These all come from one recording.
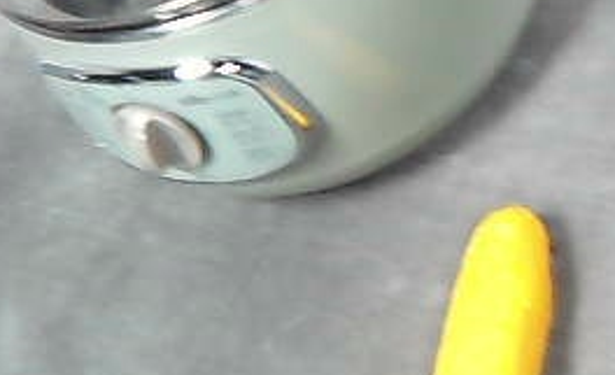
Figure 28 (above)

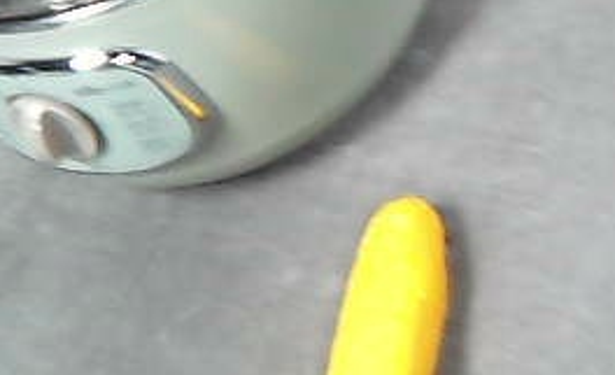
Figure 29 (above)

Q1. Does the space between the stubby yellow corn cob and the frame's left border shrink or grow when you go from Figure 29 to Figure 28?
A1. grow

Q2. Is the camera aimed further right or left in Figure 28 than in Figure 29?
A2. left

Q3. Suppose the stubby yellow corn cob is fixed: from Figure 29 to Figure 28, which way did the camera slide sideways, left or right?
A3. left

